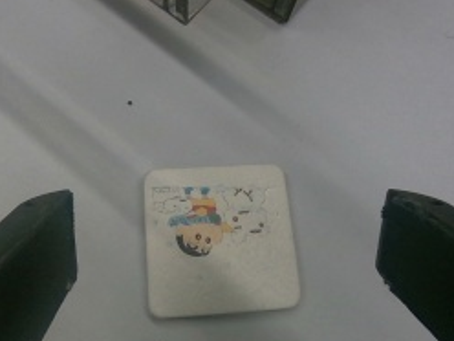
[request] The white square coaster width? Answer in a sentence.
[reply] Width-wise, the white square coaster comes in at 5.8 centimetres.
